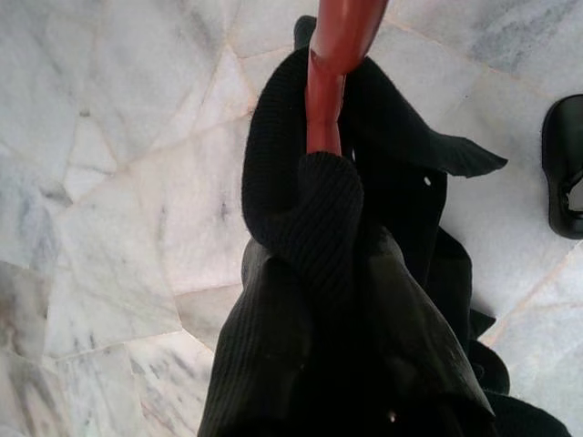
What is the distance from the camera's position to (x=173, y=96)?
2.444ft

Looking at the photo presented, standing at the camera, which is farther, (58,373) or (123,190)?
(58,373)

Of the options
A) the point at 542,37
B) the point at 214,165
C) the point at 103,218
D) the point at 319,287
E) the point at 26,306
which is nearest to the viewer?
the point at 319,287

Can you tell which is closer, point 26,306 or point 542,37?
point 542,37

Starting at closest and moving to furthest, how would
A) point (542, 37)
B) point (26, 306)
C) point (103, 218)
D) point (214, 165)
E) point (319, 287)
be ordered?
point (319, 287) → point (542, 37) → point (214, 165) → point (103, 218) → point (26, 306)

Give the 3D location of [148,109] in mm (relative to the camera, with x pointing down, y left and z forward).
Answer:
(-235, 303, 778)

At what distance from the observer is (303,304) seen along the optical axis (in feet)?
0.199

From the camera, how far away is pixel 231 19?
661 millimetres

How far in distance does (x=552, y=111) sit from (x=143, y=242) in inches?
32.15

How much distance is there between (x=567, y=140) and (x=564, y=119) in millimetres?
30

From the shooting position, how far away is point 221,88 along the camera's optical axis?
2.275ft

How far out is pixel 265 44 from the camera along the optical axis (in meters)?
0.642

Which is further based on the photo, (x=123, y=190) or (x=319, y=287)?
(x=123, y=190)

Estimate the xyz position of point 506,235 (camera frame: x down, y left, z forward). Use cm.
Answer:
(2.2, -33.6, 58.1)

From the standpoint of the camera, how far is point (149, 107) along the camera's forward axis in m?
0.778

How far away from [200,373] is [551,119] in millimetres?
846

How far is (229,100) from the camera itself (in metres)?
0.692

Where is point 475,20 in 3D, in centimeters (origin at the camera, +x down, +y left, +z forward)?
(-29.3, -26.7, 53.4)

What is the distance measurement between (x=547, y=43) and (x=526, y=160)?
163mm

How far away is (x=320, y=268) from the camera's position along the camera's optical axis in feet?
0.203

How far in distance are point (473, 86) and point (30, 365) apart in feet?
4.571

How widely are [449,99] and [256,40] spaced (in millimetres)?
342

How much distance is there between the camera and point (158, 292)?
2.858ft
